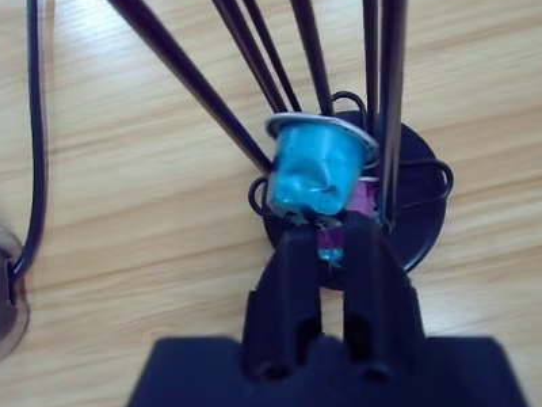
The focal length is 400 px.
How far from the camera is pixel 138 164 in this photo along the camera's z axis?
0.284 meters

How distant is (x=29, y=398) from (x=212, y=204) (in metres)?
0.166

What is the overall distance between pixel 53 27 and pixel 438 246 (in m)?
0.311

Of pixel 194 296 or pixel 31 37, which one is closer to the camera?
pixel 194 296

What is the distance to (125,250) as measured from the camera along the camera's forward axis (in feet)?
0.889

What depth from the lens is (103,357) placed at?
25.7 centimetres

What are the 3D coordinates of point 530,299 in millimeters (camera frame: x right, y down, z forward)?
(147, 53, 208)

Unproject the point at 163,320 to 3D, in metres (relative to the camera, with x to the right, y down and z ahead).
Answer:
(-0.066, 0.073, 0.254)

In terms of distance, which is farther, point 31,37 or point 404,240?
point 31,37

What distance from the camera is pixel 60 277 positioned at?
0.277m

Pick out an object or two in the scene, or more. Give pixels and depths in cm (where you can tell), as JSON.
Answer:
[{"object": "black cable", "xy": [34, 102]}, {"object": "capsule stand", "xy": [416, 210], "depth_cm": 22.8}, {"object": "teal capsule", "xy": [317, 175]}]

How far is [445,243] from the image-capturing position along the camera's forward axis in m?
0.226

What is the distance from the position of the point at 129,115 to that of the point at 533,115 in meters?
0.261

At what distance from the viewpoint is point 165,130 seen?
0.285 m

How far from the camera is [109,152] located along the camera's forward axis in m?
0.291

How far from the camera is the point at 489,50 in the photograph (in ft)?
0.815

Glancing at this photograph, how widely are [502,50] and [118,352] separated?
30.4 cm

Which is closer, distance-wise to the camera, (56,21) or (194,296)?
(194,296)
